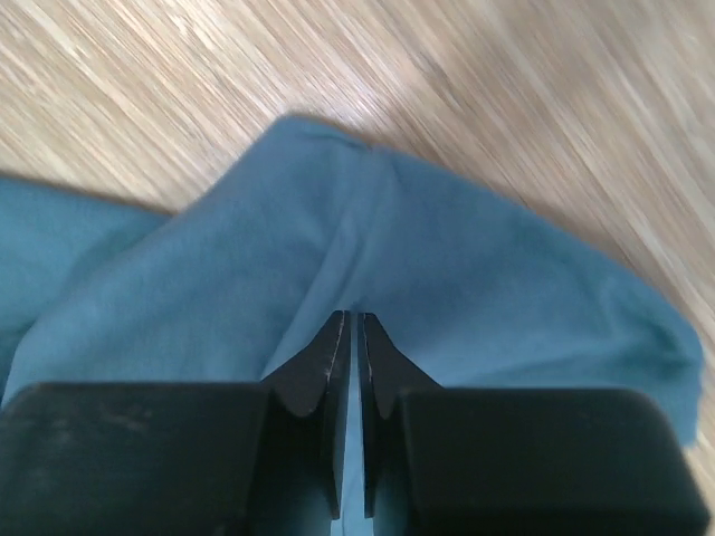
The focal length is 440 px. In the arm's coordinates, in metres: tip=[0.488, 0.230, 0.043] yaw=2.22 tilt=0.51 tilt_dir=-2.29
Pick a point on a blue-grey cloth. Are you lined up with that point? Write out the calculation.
Blue-grey cloth: at (324, 222)
Where the gripper would land: (351, 318)
Error right in the image ~ -0.010 m
Error up in the image ~ 0.031 m
Image right, in the arm's axes = (cos(yaw), sin(yaw)) = (cos(2.22), sin(2.22)) = (-0.605, 0.797)
Image up, in the arm's axes = (-sin(yaw), cos(yaw)) = (-0.797, -0.605)
Move = error right * image right + error up * image up = -0.010 * (-0.605, 0.797) + 0.031 * (-0.797, -0.605) = (-0.019, -0.027) m
Goal = tip + move = (0.488, 0.230) + (-0.019, -0.027) = (0.469, 0.203) m
Distance to move = sqrt((-0.019)**2 + (-0.027)**2) = 0.033 m
Lined up (within 0.02 m)? 0.033 >= 0.02, so no
